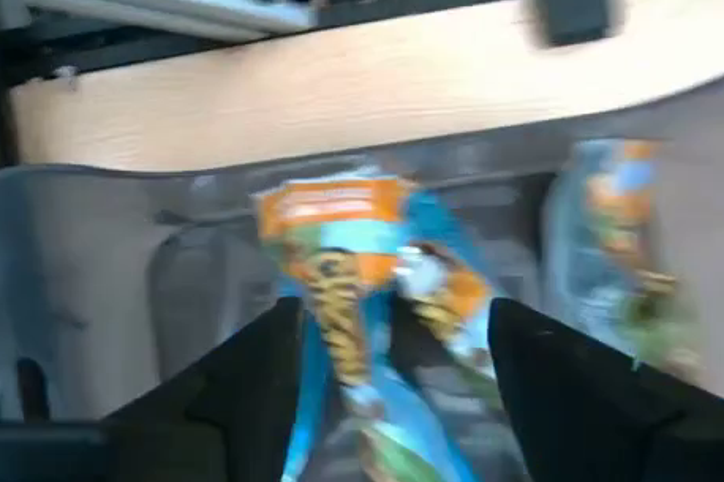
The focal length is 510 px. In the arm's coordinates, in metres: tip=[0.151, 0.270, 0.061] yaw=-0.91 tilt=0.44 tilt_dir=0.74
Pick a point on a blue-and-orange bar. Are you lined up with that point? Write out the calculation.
Blue-and-orange bar: at (370, 315)
Where the gripper would land: (392, 307)
Offset right in the picture ≈ -0.005 m
Offset up in the picture ≈ -0.002 m
Picture right, in the arm's axes = (cos(yaw), sin(yaw)) = (cos(-0.91), sin(-0.91)) = (0.614, -0.790)
Picture up, in the arm's axes = (-sin(yaw), cos(yaw)) = (0.790, 0.614)
Move = offset right × picture right + offset up × picture up = -0.005 × (0.614, -0.790) + (-0.002) × (0.790, 0.614) = (-0.005, 0.003) m
Goal = tip + move = (0.151, 0.270) + (-0.005, 0.003) = (0.146, 0.273) m
Length of the move = √((-0.005)² + 0.003²) = 0.006 m
Lined up (within 0.02 m)? 0.006 < 0.02, so yes
